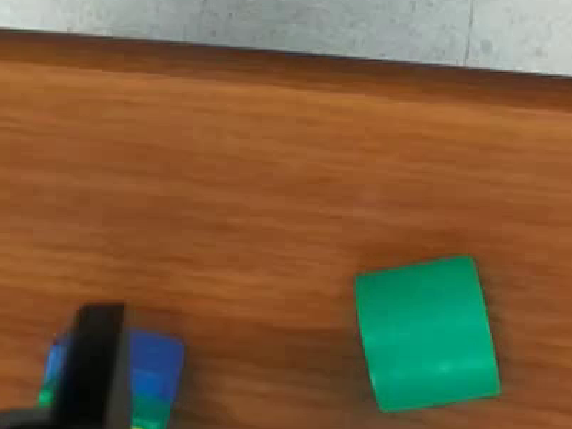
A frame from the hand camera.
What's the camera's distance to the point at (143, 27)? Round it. Maybe 101 centimeters.
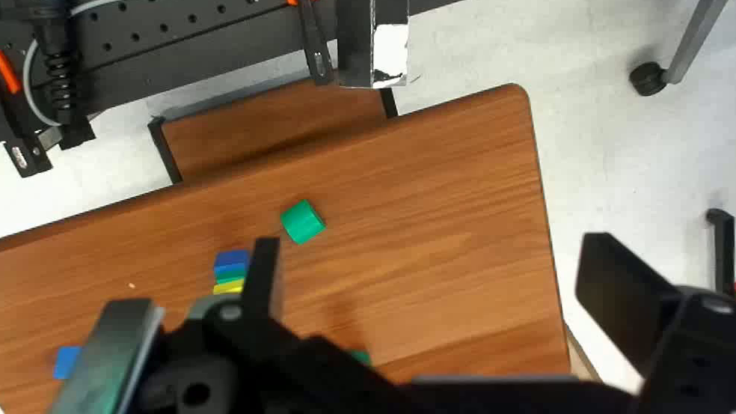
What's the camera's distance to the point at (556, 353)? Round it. Maybe 62 centimeters.
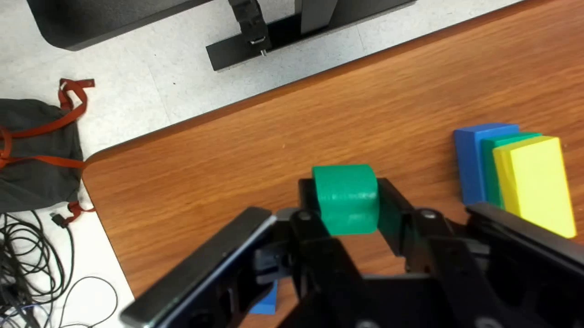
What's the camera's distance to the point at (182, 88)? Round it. Maybe 97 centimeters.
